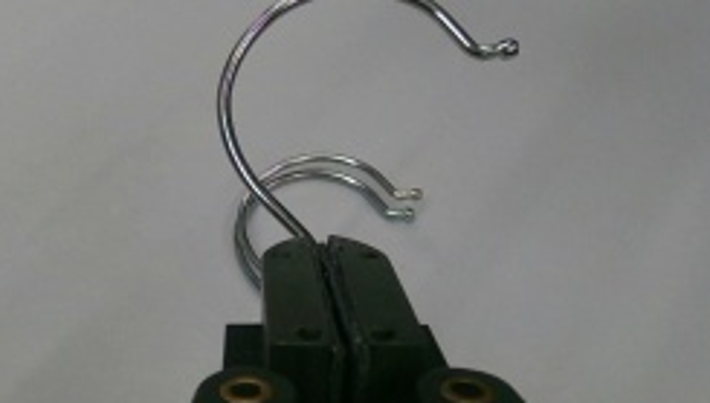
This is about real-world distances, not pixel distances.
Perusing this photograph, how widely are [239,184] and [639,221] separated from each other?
121 mm

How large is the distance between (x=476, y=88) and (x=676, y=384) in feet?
0.361

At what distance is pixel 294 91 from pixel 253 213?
52mm

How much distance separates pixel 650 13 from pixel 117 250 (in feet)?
0.694

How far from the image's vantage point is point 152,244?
0.178 meters

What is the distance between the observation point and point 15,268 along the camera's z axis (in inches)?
6.63

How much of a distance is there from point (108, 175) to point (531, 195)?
13.2cm

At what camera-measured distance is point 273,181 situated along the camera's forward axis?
19.6 cm

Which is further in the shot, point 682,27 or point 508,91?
point 682,27

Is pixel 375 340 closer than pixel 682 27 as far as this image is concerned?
Yes

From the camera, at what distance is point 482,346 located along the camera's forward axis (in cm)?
17.3

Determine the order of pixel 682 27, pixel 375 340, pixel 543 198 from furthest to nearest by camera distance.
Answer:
pixel 682 27 > pixel 543 198 > pixel 375 340

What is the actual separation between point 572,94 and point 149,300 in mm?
157

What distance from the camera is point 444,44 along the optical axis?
9.40 inches

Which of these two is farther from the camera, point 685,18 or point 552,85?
point 685,18

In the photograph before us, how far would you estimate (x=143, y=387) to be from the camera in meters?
0.154

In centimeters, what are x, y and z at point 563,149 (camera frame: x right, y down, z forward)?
(6.5, -1.6, 21.7)

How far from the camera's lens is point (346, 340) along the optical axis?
3.20 inches

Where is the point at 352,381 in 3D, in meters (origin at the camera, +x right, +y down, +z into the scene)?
(-0.001, 0.022, 0.078)

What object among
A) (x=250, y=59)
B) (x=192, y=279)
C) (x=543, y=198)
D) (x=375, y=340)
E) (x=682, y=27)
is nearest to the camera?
(x=375, y=340)

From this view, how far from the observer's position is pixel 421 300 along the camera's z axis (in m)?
0.179

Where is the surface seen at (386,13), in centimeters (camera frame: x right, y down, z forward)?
(1.0, -7.0, 24.6)

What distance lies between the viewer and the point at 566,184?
0.208 meters
